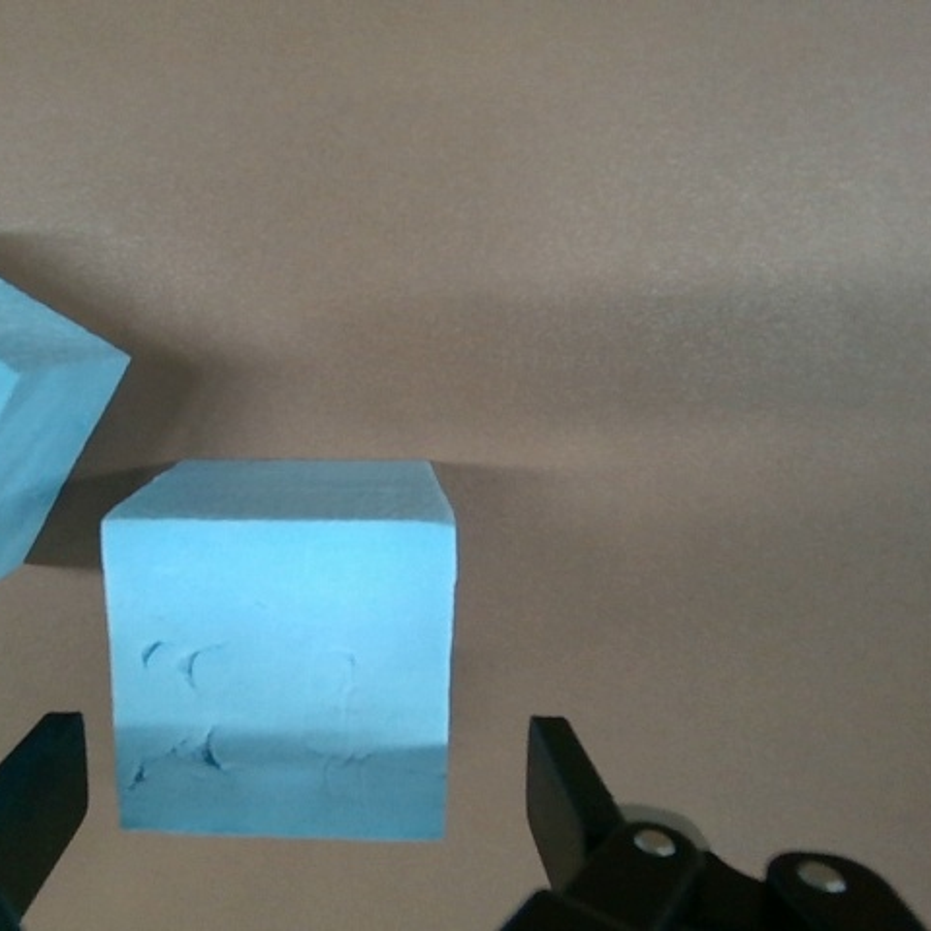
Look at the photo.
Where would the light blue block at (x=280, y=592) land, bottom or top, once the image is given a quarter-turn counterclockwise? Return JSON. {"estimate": "bottom"}
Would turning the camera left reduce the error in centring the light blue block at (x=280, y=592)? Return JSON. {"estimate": "yes"}
